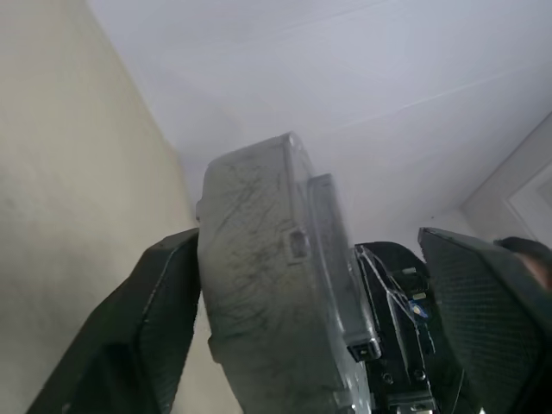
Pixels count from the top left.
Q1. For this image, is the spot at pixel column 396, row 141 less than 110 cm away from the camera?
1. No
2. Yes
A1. 2. Yes

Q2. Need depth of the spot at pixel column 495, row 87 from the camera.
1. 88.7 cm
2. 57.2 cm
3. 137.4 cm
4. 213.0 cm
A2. 1. 88.7 cm

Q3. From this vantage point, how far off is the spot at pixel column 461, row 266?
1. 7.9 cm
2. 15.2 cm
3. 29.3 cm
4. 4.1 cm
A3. 1. 7.9 cm

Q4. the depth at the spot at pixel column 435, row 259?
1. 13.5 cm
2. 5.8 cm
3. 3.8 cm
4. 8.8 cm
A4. 4. 8.8 cm

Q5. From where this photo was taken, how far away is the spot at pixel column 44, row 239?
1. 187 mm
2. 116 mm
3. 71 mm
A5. 1. 187 mm

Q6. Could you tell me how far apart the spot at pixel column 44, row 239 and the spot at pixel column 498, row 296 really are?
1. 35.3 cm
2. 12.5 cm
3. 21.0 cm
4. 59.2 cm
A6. 3. 21.0 cm

